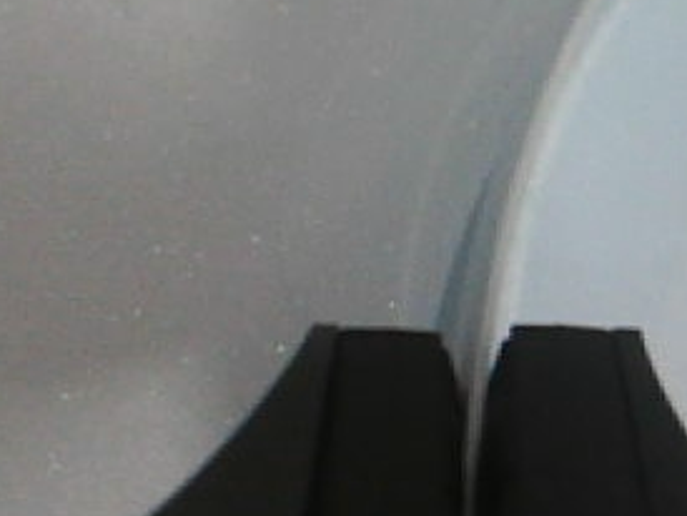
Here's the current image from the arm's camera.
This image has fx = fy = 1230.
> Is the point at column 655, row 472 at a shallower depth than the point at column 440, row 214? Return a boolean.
True
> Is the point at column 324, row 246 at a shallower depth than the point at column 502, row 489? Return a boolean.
False
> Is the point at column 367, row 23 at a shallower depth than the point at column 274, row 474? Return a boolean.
False
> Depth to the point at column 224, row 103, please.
About 5.6 inches
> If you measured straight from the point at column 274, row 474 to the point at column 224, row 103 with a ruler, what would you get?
About 2.4 inches
